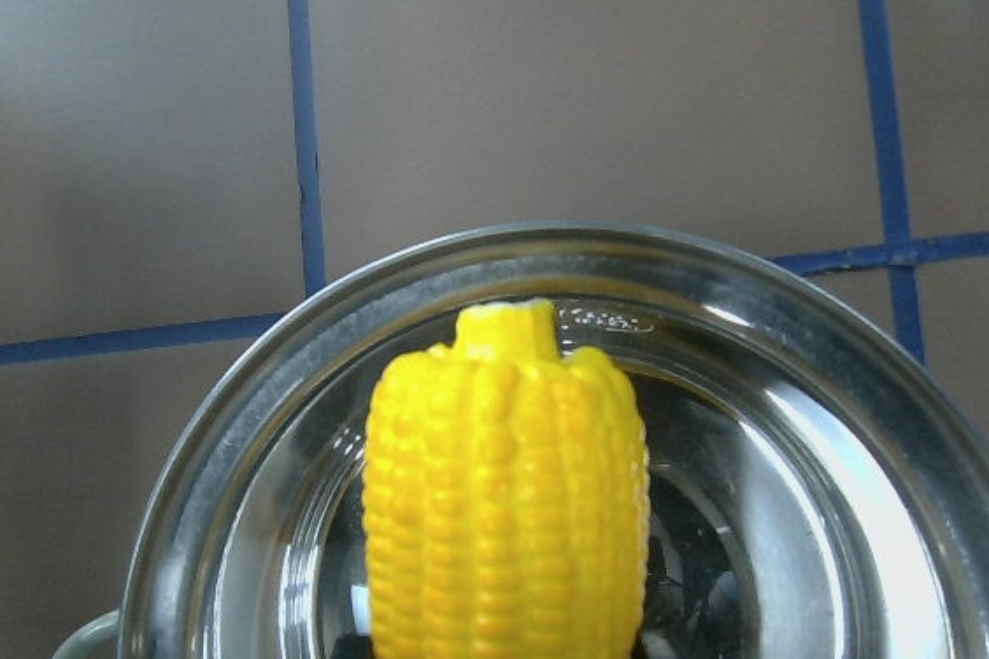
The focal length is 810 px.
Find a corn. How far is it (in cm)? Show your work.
Pixel: (505, 481)
Edge pixels: (367, 550), (646, 555)
Apparent span = √((646 − 367)² + (555 − 550)²) = 279 px
Actual span ≈ 4.7 cm
Distance from the camera = focal length × actual span ÷ apparent span = 810 × 4.7 ÷ 279 = 13.6 cm
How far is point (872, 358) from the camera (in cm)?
20.3
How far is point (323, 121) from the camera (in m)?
0.368
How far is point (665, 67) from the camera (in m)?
0.343
